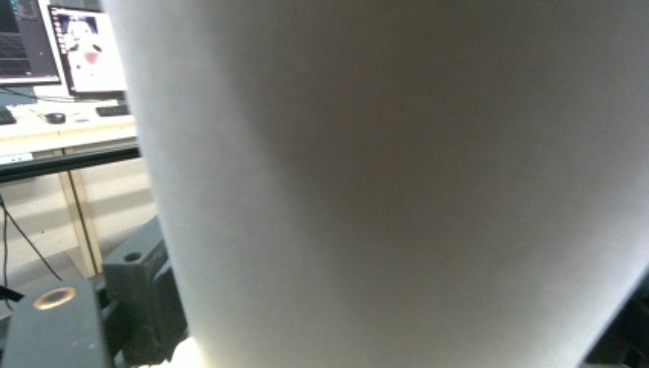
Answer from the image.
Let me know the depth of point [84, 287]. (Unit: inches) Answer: 2.7 in.
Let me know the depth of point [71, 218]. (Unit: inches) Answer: 51.3 in.
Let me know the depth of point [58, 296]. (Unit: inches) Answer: 2.6 in.
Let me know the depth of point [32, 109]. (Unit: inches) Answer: 52.7 in.
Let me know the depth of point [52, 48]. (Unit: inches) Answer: 52.3 in.
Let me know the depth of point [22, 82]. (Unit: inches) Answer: 51.6 in.
